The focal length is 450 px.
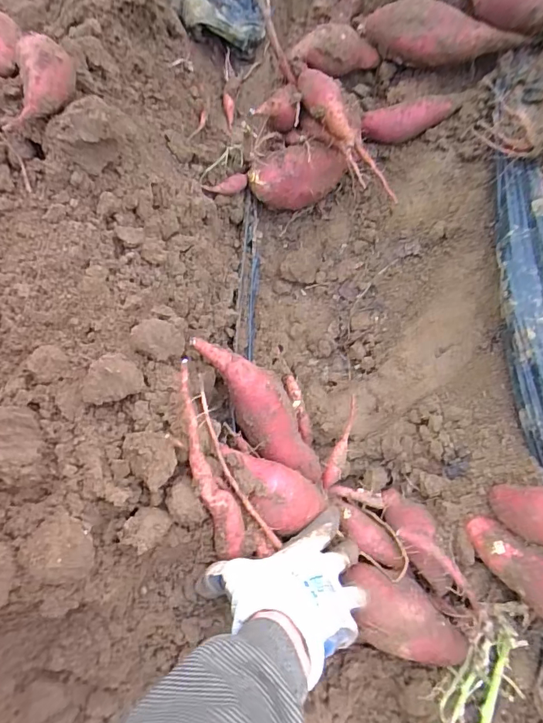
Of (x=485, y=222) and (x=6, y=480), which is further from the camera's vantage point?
(x=485, y=222)

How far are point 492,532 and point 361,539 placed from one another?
13.0cm

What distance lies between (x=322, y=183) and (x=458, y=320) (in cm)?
27.9

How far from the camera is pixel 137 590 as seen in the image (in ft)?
1.325

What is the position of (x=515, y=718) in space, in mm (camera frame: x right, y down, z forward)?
(232, 340, 431)

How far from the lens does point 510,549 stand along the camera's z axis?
429 millimetres

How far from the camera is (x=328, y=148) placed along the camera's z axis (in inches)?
25.24

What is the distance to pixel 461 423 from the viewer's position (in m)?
0.522

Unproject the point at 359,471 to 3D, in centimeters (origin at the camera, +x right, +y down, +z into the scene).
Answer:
(10.6, 13.3, 54.5)

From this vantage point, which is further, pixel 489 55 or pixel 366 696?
pixel 489 55

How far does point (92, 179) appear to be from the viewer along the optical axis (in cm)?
48.1

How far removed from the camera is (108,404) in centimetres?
40.3

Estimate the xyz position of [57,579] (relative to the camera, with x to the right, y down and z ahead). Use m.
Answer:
(-0.155, 0.158, 0.327)

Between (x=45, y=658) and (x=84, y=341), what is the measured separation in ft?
0.890

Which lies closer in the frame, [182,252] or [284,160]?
[182,252]

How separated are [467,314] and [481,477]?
0.219 m

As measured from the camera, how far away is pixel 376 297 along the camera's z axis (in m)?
0.650

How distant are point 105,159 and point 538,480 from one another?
552 mm

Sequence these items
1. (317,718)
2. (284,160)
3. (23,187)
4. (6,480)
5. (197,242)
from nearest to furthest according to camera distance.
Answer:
1. (6,480)
2. (317,718)
3. (23,187)
4. (197,242)
5. (284,160)

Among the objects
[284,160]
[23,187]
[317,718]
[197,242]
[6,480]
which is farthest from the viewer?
[284,160]

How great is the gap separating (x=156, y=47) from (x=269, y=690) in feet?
2.332

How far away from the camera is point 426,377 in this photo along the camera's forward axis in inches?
22.93

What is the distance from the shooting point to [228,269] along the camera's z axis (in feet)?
1.876
